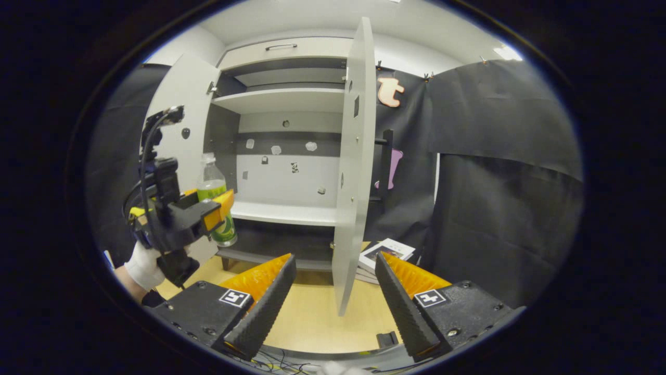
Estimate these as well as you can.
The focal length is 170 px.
Distance from camera to the spot at pixel <403, 239> minus distance to the spot at pixel <359, 70>: what is it (cm)?
89.5 cm
Is it the case that the spot at pixel <426, 205> lies farther from the camera than the spot at pixel <317, 96>?
yes
checking depth order, the spot at pixel <445, 151> or the spot at pixel <367, 185> nearer the camera?
the spot at pixel <367, 185>
How far off is the spot at pixel <425, 184> from whoever took this picture (cm)?
101.9 cm
Estimate the real-world distance between the spot at pixel <425, 184> and the spot at pixel <317, 96>. Answer in cm.
92.5 cm
Tell me how far it is between the spot at pixel <359, 70> and the spot at pixel <403, 239>. Answer in cm.
119.5 cm
